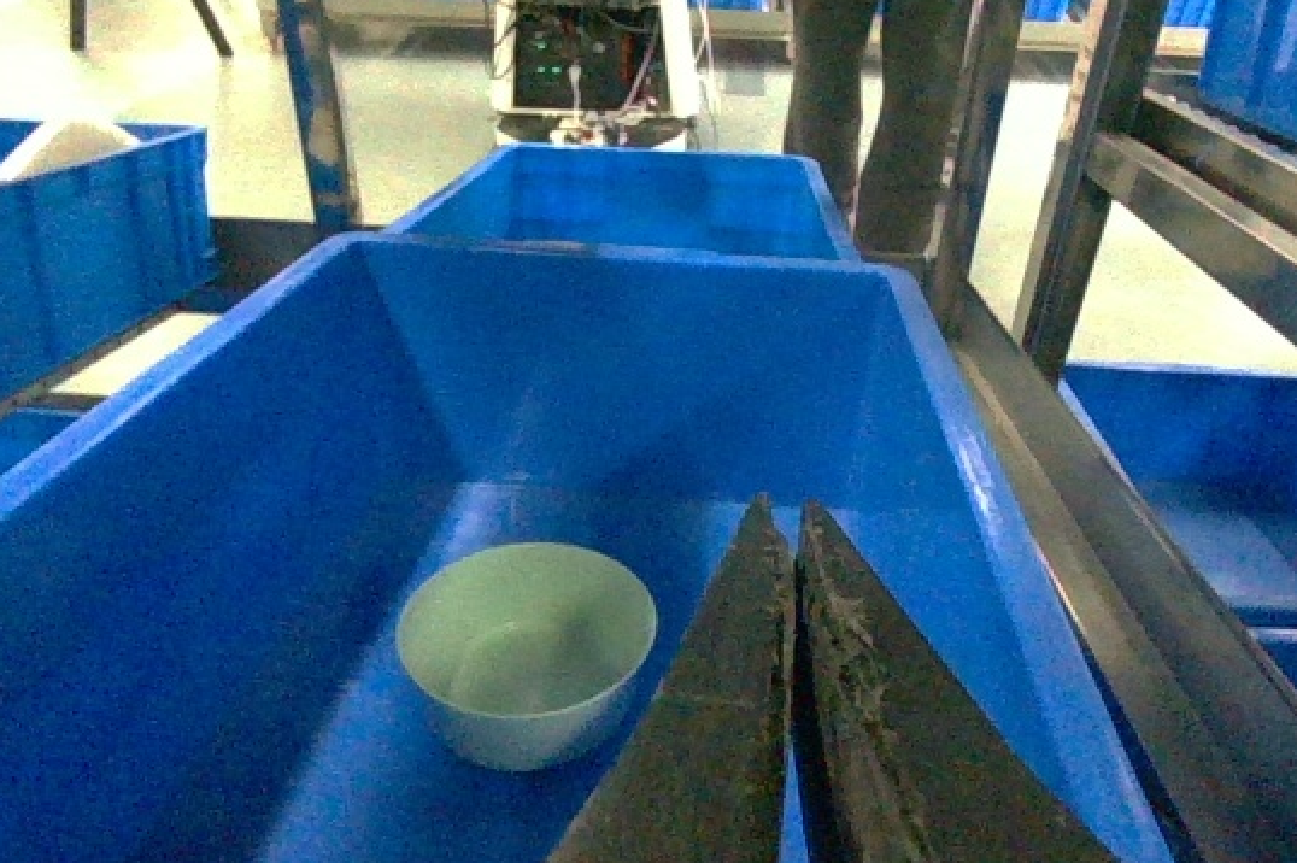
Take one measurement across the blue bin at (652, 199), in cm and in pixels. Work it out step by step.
True size ≈ 32.2 cm
Opposite edges: (444, 189), (834, 209)
Size in the image = sqrt((834 - 444)^2 + (209 - 189)^2) = 391 px
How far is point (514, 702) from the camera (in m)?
0.462
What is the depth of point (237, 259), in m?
1.045
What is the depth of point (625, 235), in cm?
101.5
